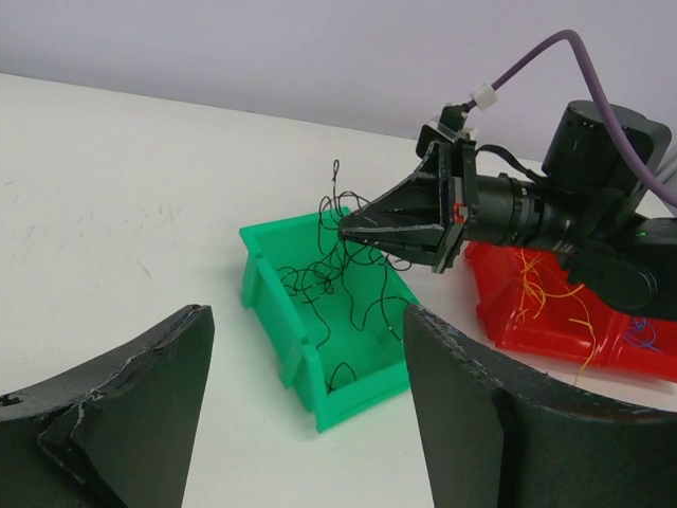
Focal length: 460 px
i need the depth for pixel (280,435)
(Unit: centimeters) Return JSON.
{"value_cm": 38.1}
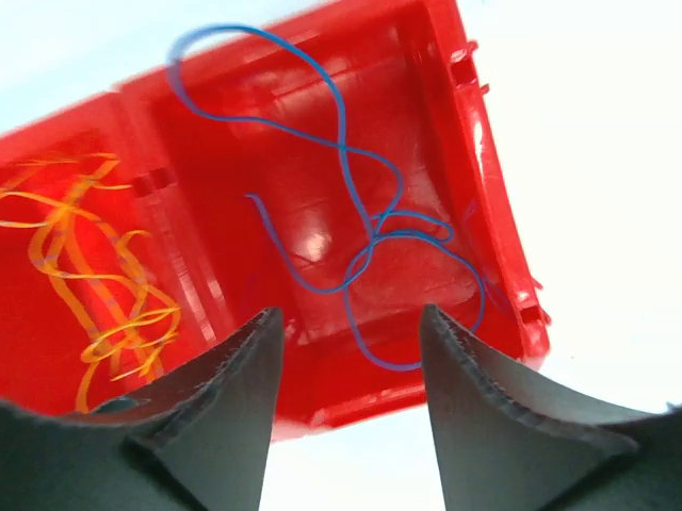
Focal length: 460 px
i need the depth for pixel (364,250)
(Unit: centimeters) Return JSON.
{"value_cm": 24.8}
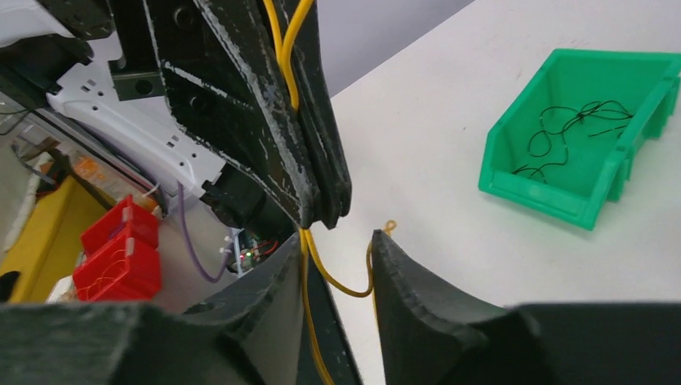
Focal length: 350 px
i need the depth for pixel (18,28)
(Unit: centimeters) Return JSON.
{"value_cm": 31.4}
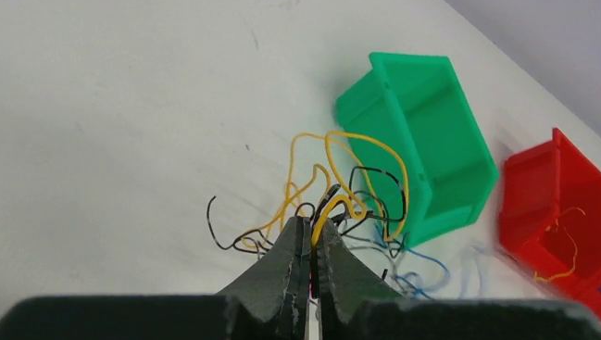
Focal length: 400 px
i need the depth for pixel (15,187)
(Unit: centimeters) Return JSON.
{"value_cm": 26.3}
